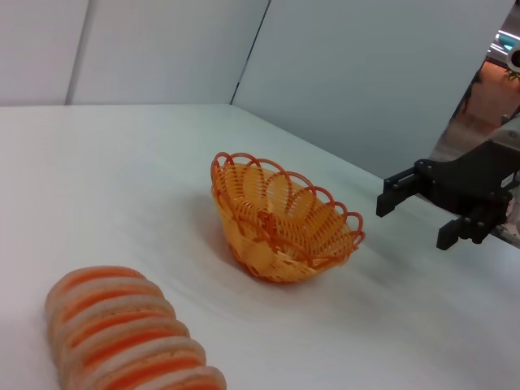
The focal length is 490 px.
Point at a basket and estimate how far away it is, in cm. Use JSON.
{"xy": [301, 235], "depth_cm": 45.7}
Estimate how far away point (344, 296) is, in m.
0.40
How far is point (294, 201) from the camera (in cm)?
48.4
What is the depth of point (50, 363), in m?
0.23
